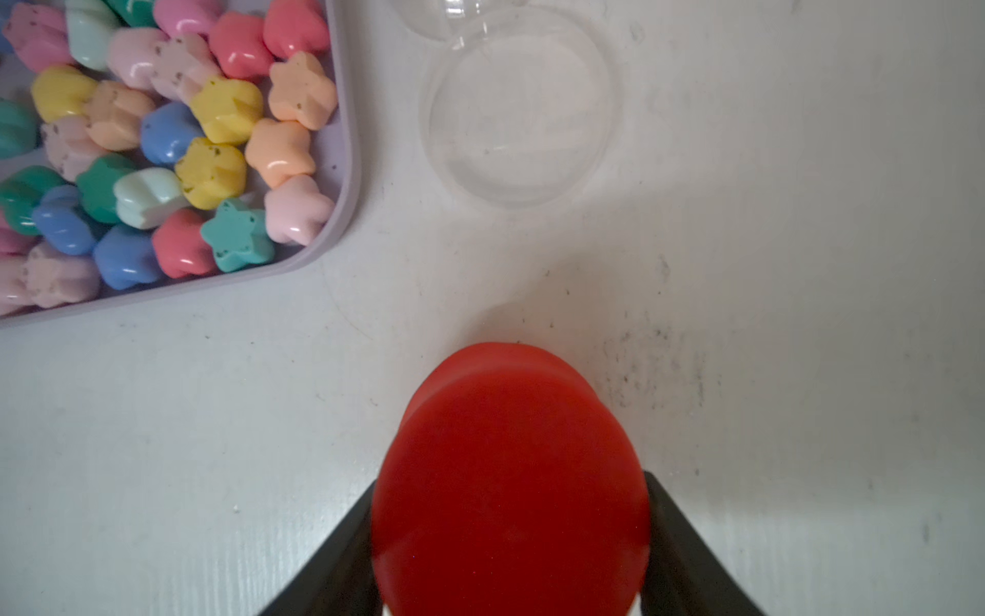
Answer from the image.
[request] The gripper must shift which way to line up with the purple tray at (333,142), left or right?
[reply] left
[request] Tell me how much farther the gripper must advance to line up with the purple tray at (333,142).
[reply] 83 millimetres
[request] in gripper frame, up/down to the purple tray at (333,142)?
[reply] 80 millimetres up
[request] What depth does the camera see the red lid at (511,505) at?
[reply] 69 millimetres
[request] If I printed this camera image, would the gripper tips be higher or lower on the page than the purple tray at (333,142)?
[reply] lower
